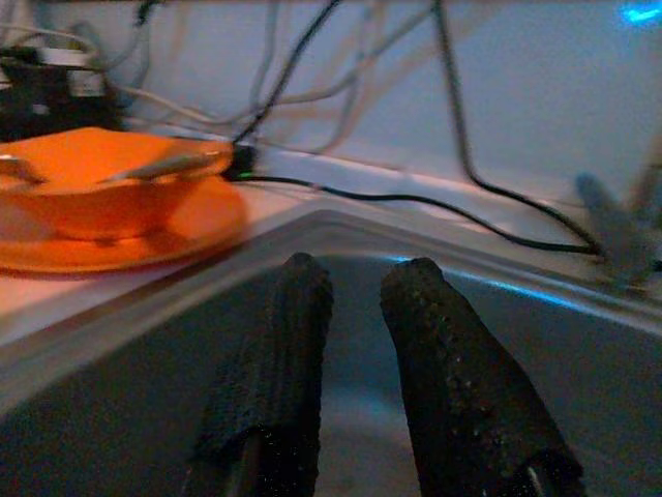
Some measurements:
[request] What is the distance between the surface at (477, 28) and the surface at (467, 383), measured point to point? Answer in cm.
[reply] About 34.9 centimetres, straight-line.
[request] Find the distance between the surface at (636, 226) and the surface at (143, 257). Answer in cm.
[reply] It comes to 33.1 centimetres.
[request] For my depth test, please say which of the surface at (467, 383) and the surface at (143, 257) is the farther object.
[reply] My answer is the surface at (143, 257).
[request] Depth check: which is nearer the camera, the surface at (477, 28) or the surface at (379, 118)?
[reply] The surface at (477, 28) is closer.
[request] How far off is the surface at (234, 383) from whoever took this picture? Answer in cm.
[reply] Approximately 6.2 centimetres.
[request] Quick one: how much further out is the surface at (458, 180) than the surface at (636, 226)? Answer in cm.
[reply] by 13.1 centimetres
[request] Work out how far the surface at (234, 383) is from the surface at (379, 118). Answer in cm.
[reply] 38.6 centimetres
